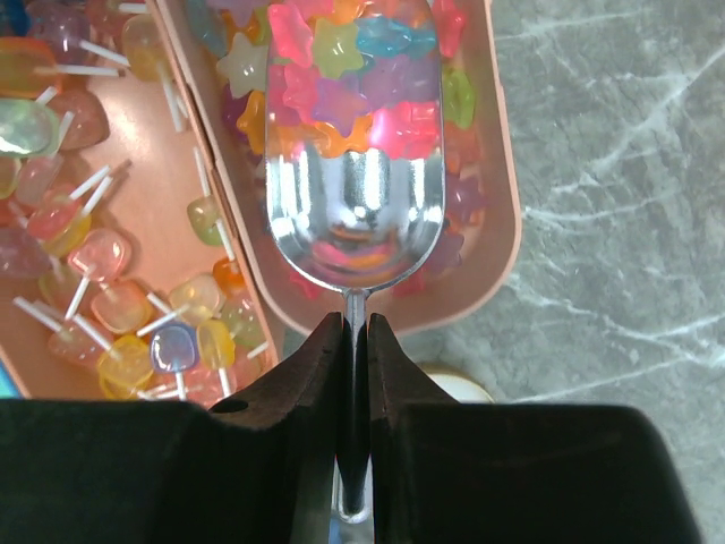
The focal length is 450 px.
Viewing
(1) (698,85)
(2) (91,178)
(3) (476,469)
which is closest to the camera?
(3) (476,469)

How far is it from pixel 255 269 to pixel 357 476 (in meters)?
0.08

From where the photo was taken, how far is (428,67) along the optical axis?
0.441 ft

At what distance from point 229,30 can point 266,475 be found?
15.4cm

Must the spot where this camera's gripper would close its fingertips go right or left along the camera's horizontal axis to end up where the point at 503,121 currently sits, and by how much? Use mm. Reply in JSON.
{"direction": "right", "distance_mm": 51}

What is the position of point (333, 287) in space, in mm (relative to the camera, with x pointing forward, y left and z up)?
(140, 12, -6)

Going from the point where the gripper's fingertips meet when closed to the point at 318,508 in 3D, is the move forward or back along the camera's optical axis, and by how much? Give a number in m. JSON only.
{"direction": "back", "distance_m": 0.078}

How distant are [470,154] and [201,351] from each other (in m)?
0.14

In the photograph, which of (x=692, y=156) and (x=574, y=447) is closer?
(x=574, y=447)

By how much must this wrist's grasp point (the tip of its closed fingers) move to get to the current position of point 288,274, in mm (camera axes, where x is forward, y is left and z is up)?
(44, 30, 16)

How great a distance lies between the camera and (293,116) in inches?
5.22

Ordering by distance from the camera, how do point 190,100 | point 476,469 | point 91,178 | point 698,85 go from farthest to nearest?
1. point 698,85
2. point 91,178
3. point 190,100
4. point 476,469

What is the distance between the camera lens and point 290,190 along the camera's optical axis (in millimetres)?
135

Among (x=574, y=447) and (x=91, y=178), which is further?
(x=91, y=178)

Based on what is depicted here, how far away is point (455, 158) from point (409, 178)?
0.06m

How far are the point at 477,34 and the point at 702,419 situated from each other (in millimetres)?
260

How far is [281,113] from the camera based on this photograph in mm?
133

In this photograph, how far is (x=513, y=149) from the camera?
0.20m

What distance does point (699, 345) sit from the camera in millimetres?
244

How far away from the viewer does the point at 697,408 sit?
0.853 feet

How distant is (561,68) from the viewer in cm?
18.9

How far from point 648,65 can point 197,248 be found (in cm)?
21.2

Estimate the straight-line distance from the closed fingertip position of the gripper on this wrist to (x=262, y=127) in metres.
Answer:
0.08

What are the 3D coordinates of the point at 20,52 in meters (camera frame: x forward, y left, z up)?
(0.153, 0.121, 0.075)

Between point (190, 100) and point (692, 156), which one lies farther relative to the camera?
point (692, 156)

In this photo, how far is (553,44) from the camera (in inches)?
7.32

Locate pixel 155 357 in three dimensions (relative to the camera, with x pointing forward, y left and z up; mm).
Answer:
(197, 96, -39)
